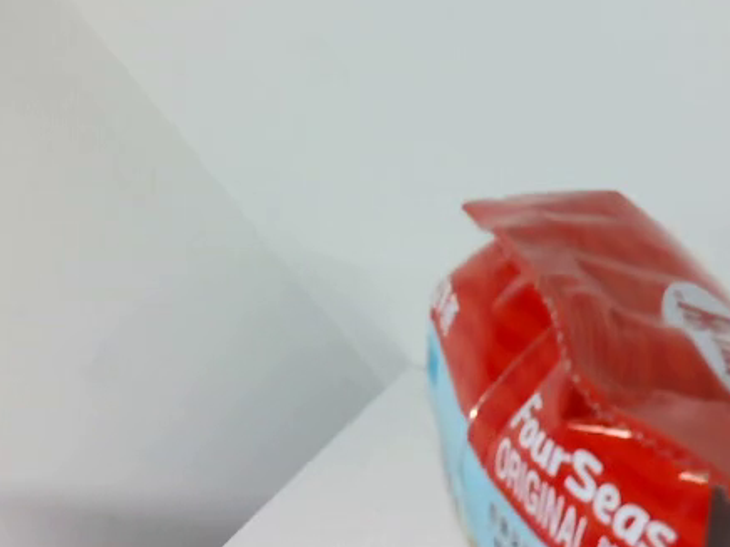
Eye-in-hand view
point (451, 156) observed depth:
31.1in
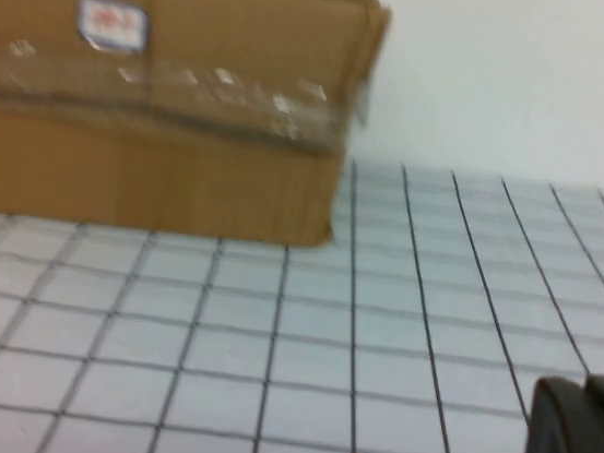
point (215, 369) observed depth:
14.6in
